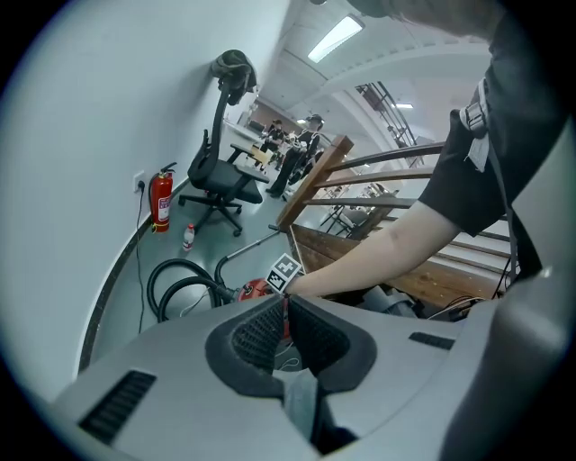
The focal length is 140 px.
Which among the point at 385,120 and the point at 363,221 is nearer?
the point at 363,221

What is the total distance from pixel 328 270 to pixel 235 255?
957 millimetres

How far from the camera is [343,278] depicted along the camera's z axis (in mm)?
291

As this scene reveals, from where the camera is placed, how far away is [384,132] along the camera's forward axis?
2.69 m

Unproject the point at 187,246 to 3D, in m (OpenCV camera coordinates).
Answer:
(-0.696, 0.121, 0.828)

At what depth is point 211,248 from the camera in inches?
39.94

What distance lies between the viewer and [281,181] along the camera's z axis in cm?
249.8

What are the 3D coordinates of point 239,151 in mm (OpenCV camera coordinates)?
(-454, -746, 1173)

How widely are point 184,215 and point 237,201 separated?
0.76 m

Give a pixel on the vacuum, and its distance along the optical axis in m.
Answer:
(254, 289), 0.533 m

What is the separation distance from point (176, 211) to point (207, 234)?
1.225 ft

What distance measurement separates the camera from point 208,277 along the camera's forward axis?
796mm

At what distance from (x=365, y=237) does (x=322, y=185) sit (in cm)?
158.2

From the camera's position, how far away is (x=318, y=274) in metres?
0.34

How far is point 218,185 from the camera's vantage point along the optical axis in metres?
0.85

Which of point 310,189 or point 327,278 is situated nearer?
point 327,278

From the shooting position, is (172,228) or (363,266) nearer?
(363,266)

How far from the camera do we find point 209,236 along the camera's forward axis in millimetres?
1078
